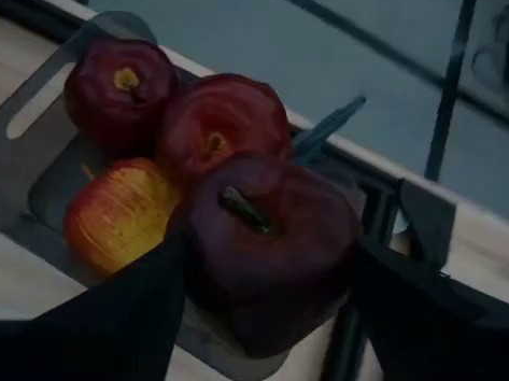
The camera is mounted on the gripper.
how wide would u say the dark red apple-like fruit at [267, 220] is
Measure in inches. 2.2
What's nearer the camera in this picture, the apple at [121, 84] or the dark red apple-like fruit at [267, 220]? dark red apple-like fruit
